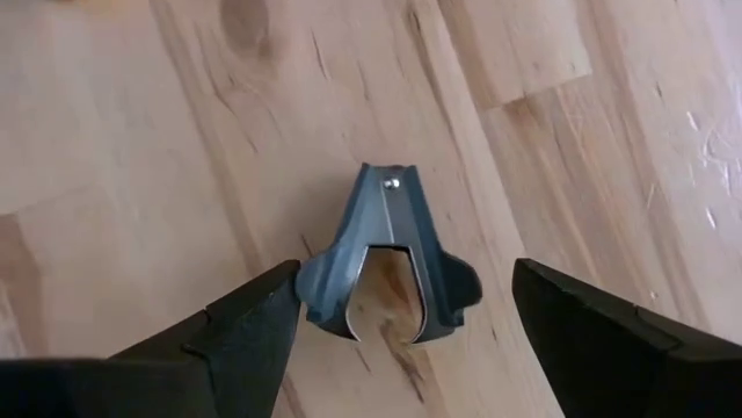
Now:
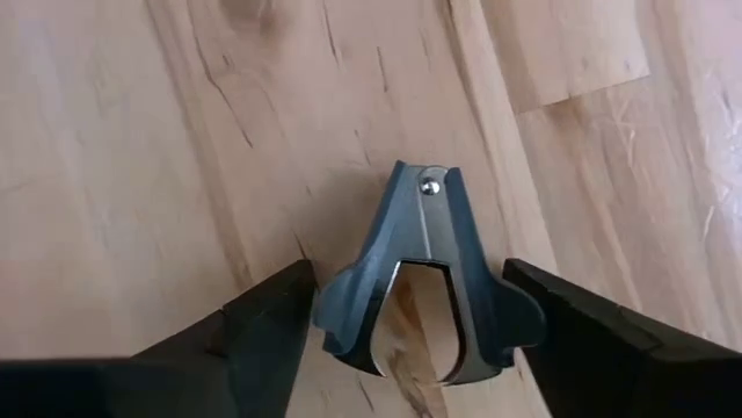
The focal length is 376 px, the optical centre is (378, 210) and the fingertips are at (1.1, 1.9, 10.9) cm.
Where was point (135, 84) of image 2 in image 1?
[157, 105]
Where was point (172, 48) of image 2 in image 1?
[186, 73]
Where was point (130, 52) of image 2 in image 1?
[152, 80]
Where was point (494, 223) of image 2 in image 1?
[464, 205]
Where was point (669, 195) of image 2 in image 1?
[615, 175]
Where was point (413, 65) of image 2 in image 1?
[389, 75]
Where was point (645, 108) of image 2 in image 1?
[590, 102]
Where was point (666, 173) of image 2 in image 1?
[611, 156]
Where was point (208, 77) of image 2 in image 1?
[217, 95]
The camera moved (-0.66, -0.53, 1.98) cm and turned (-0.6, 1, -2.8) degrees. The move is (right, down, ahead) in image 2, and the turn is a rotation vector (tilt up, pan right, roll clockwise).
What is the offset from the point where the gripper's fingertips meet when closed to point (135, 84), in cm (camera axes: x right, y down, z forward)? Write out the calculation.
In image 1: (157, 105)
Lens distortion: small
With the camera's turn undone = (157, 105) rotated by (0.6, -1, 2.8) degrees = (153, 89)
Parallax in x = 153 - 135 = 18 px
Pixels from centre = 153 - 378 = -225 px
Depth = (focal length · move right - pixels from centre · move ahead) / parallax = (376 · (-0.66) - (-225) · 1.98) / 18 = (-248.16 - (-445.5)) / 18 = 197.34 / 18 = 11.0 cm
Right of the camera = (x - centre x) · depth / focal length = (135 - 378) · 11.0 / 376 = -7.1 cm
Down from the camera = (y - centre y) · depth / focal length = (84 - 210) · 11.0 / 376 = -3.7 cm
Offset = (right, down, depth) - fingertips = (-7.1, -3.7, 11.0) - (1.1, 1.9, 10.9) = (-8.2, -5.6, 0.1) cm
Between the fingers? no
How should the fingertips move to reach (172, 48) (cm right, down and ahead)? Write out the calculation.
In image 1: (186, 73)
Lens distortion: small
With the camera's turn undone = (186, 73) rotated by (0.6, -1, 2.8) degrees = (184, 58)
Parallax in x = 184 - 172 = 12 px
Pixels from centre = 184 - 378 = -194 px
Depth = (focal length · move right - pixels from centre · move ahead) / parallax = (376 · (-0.66) - (-194) · 1.98) / 12 = (-248.16 - (-384.12)) / 12 = 135.96 / 12 = 11.3 cm
Right of the camera = (x - centre x) · depth / focal length = (172 - 378) · 11.3 / 376 = -6.2 cm
Down from the camera = (y - centre y) · depth / focal length = (48 - 210) · 11.3 / 376 = -4.9 cm
Offset = (right, down, depth) - fingertips = (-6.2, -4.9, 11.3) - (1.1, 1.9, 10.9) = (-7.3, -6.8, 0.4) cm
Between the fingers? no
